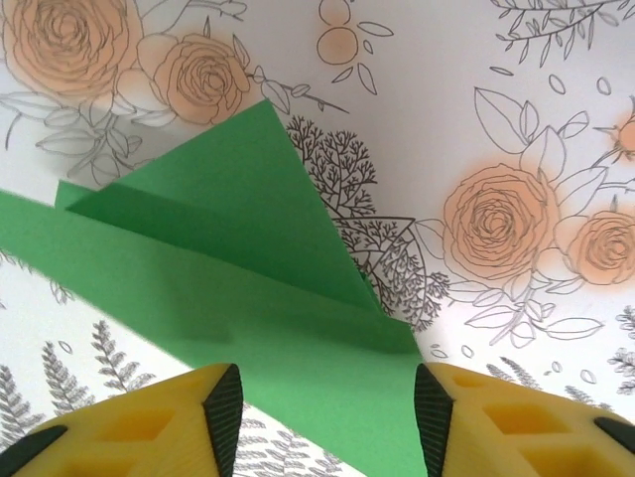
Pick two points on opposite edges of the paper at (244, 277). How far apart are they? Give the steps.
Actual size ≈ 7.5 cm
Opposite edges: (191, 364), (307, 178)
Apparent size = √((307 − 191)² + (364 − 178)²) = 219 px
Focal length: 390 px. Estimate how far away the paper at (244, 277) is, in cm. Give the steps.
Depth = focal length × actual size ÷ apparent size = 390 × 7.5 ÷ 219 = 13.4 cm
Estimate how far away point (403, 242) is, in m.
0.130
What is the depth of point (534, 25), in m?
0.120
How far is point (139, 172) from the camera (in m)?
0.121
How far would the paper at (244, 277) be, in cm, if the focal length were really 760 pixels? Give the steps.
Depth = focal length × actual size ÷ apparent size = 760 × 7.5 ÷ 219 = 26.0 cm
